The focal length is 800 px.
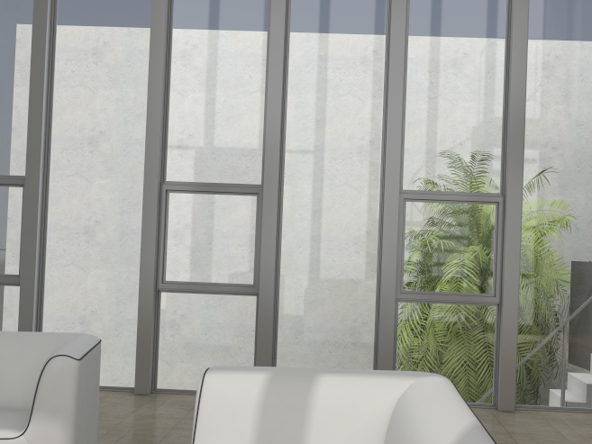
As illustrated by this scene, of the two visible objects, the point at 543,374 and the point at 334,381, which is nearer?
the point at 334,381

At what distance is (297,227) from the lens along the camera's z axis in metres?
6.14

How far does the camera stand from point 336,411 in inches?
113

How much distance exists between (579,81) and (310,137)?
2097 millimetres

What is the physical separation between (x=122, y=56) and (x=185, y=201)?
123 centimetres

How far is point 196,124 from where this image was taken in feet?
20.4

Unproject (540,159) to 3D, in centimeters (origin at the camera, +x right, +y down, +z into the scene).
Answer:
(186, -47, 602)

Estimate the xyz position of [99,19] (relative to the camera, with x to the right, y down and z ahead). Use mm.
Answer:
(-1527, -1579, 6308)

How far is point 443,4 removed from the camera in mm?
6112

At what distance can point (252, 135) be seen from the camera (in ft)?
20.3

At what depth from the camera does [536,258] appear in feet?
19.7

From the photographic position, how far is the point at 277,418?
286 centimetres

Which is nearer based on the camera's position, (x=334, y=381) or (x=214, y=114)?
(x=334, y=381)

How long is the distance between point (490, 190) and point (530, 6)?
144 centimetres

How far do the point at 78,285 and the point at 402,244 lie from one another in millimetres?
2518

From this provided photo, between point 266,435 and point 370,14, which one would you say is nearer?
point 266,435

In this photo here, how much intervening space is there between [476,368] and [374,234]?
4.20 feet

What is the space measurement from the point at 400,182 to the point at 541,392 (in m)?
1.91

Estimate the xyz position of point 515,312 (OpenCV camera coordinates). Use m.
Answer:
(1.64, 0.68, 5.88)

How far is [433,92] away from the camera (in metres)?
6.10

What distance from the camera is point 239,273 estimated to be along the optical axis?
20.2 ft
